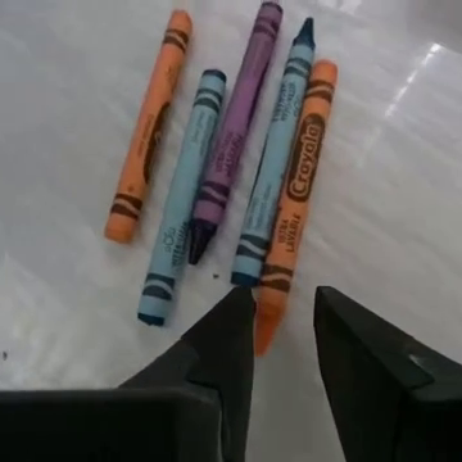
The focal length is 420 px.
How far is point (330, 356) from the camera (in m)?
0.091
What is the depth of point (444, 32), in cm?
14.1
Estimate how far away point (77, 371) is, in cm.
12.0
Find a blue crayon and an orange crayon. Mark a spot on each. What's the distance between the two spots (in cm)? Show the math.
Blue crayon: at (168, 261), depth: about 12.1 cm
Orange crayon: at (294, 200), depth: about 12.3 cm
Offset across the image: about 4.1 cm
Depth offset = 12.3 - 12.1 = 0.2 cm
Total distance = sqrt(offset across the image^2 + depth offset^2) = sqrt(4.1^2 + 0.2^2) = 4.1 cm
